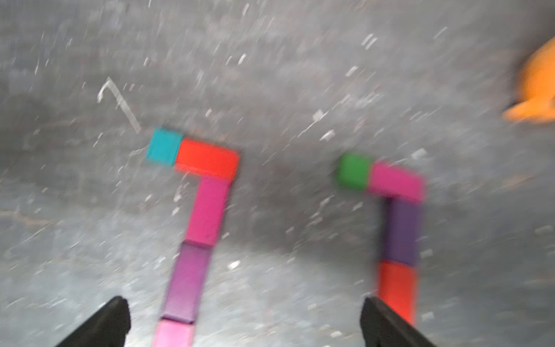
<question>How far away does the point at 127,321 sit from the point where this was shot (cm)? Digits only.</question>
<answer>8.8</answer>
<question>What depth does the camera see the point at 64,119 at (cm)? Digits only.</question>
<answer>22.6</answer>
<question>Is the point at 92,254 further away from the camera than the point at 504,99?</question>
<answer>no</answer>
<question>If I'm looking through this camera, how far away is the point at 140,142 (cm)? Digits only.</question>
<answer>23.8</answer>
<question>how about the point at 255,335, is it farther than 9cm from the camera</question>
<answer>yes</answer>
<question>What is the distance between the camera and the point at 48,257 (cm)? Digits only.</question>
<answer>19.9</answer>
